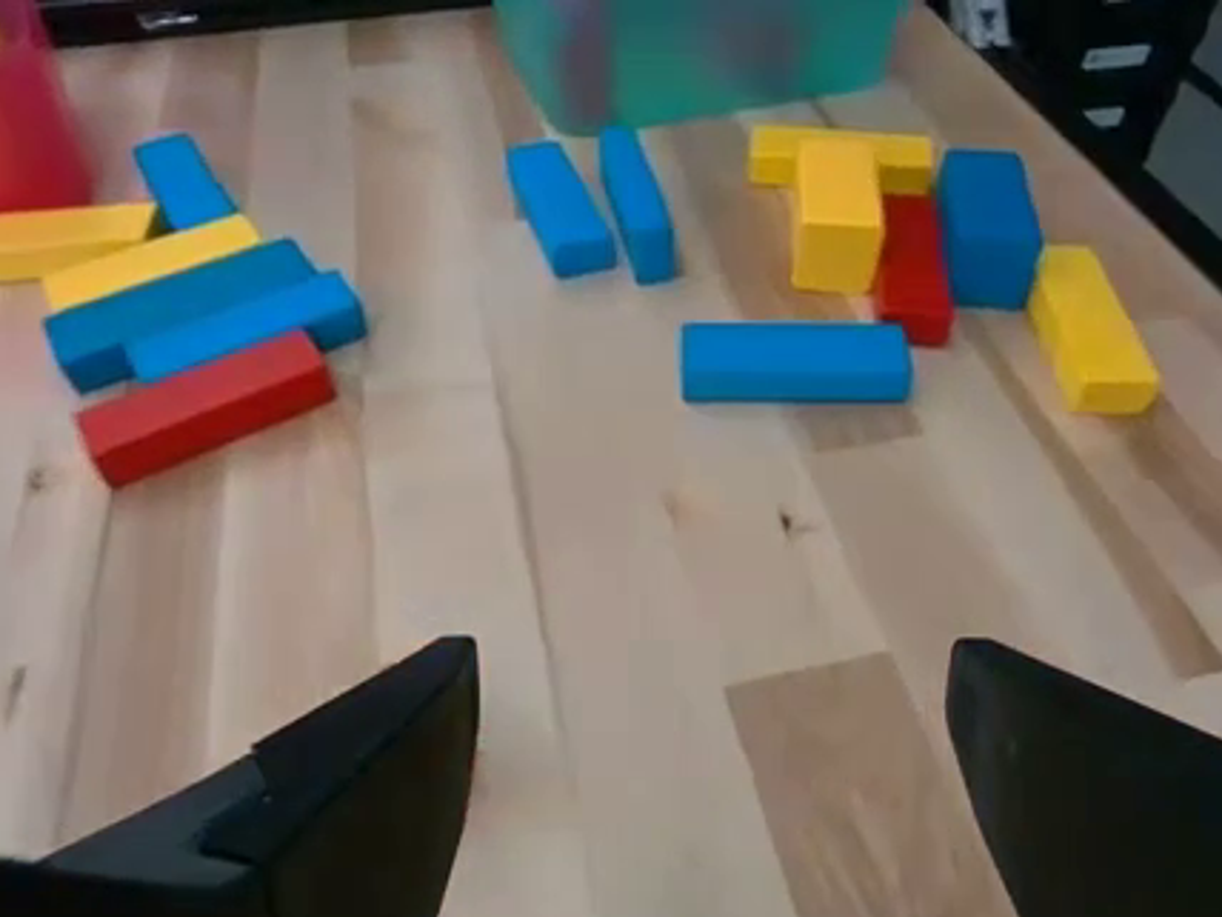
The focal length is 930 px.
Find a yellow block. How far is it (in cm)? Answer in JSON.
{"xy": [1100, 361], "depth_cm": 29.9}
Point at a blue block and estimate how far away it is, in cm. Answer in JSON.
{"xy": [758, 361], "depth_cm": 30.0}
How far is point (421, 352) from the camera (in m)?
0.325
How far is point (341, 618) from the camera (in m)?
0.255
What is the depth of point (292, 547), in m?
0.270
